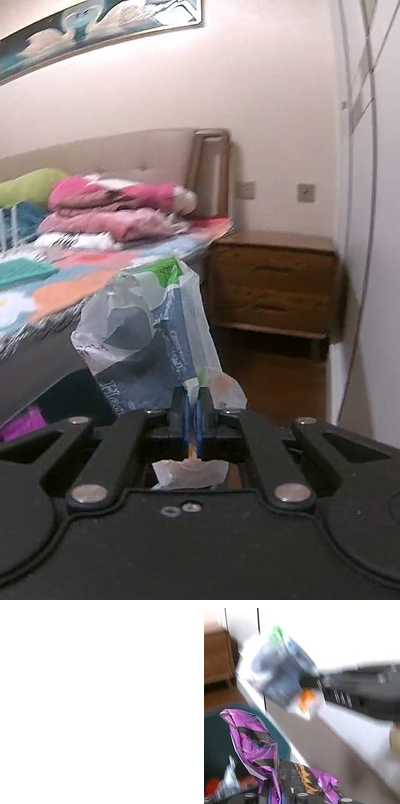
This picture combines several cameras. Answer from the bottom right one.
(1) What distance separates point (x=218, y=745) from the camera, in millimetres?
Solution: 438 mm
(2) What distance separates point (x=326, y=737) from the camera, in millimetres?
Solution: 576 mm
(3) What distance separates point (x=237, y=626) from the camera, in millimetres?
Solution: 1127 mm
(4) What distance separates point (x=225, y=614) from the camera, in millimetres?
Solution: 1341 mm
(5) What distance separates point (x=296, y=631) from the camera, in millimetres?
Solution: 563 mm
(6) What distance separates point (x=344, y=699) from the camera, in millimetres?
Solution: 168 mm
